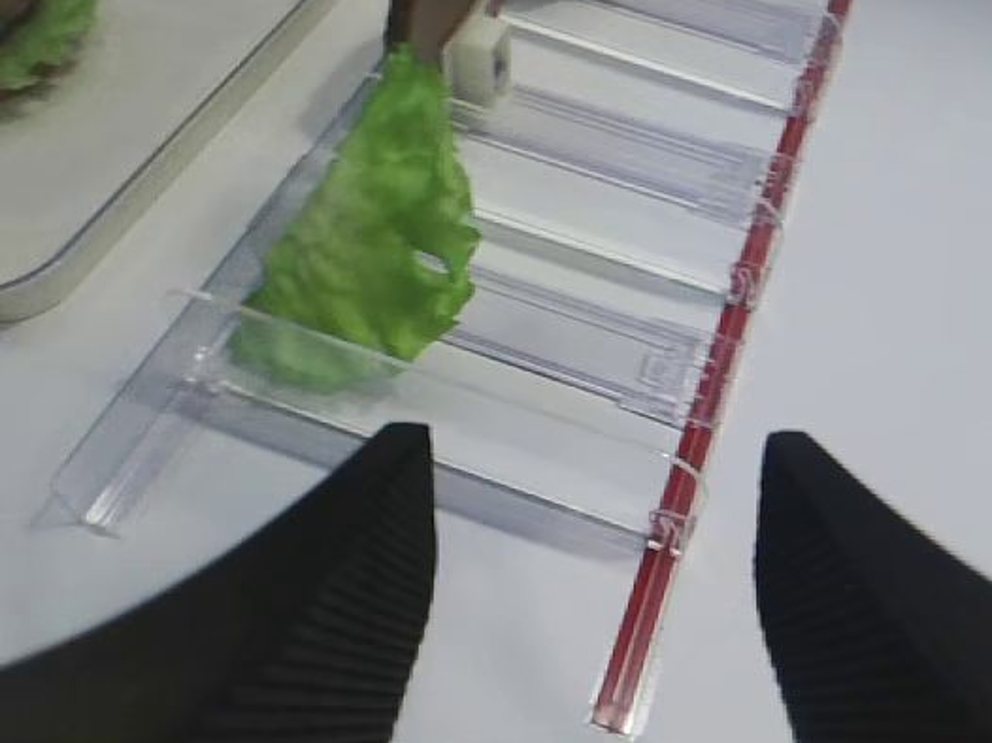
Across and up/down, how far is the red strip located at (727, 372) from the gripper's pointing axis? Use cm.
right: 4.6 / down: 8.8
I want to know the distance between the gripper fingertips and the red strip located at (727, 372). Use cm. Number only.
22.4
